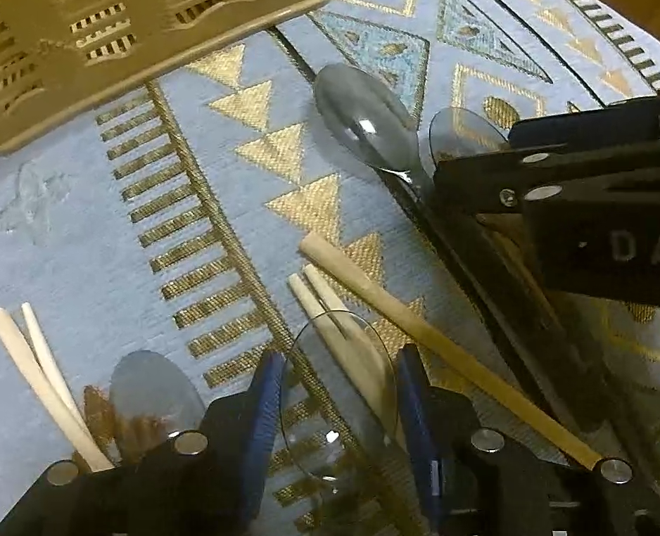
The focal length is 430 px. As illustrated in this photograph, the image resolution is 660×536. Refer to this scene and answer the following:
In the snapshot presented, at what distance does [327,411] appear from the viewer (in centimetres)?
12.9

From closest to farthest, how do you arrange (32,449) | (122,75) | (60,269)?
(32,449)
(60,269)
(122,75)

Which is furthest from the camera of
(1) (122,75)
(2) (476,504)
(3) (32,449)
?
(1) (122,75)

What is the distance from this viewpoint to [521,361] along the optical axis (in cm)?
13.7

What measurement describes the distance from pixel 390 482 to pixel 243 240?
0.305ft

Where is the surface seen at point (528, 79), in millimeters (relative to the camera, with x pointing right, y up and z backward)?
(97, 93, -183)

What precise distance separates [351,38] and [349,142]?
0.063 metres

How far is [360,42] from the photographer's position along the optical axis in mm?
181

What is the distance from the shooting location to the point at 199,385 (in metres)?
0.129

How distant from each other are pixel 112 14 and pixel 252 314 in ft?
0.414

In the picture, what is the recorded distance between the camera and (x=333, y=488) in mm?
121

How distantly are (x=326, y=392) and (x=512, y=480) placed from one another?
7.3cm

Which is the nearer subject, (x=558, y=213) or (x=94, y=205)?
(x=558, y=213)

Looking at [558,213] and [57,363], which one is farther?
[57,363]

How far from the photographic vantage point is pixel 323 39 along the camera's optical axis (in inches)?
7.10

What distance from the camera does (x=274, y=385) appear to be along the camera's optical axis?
0.109 m

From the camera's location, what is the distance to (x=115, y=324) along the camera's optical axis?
133mm

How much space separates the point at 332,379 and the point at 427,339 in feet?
0.109

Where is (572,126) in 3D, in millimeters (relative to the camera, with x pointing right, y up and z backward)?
(88, 51, -134)

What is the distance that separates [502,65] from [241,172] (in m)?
0.137

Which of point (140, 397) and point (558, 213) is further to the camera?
point (140, 397)

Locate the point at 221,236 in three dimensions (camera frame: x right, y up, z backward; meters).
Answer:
(-0.037, 0.011, -0.145)

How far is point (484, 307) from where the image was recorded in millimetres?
143
